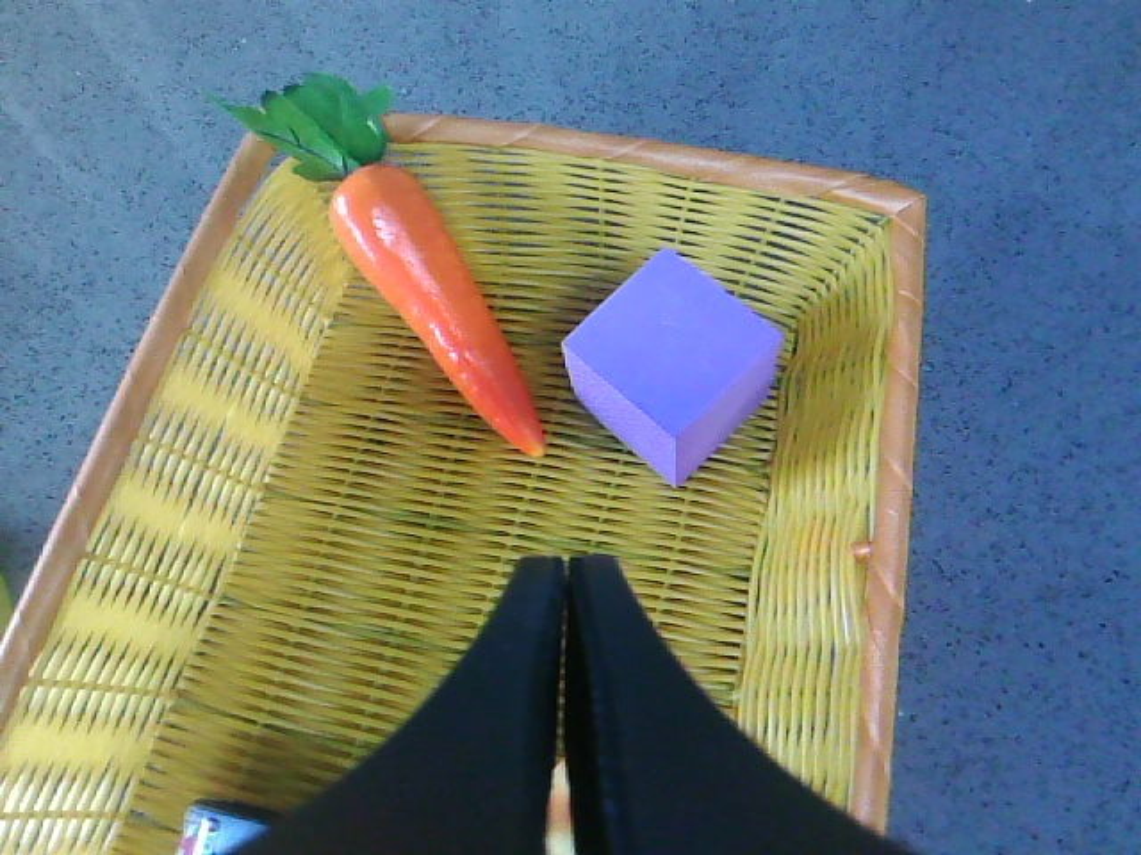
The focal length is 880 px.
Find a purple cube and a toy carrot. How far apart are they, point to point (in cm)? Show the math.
Purple cube: at (676, 362), depth ≈ 32.8 cm
Toy carrot: at (432, 294), depth ≈ 36.6 cm
Gap across the image ≈ 10.2 cm
Depth gap = 36.6 − 32.8 = 3.8 cm
Straight-line distance = √(gap across the image² + depth gap²) = √(10.2² + 3.8²) = 10.9 cm
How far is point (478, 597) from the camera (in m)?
0.366
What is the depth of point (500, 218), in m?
0.397
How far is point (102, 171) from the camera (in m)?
0.474
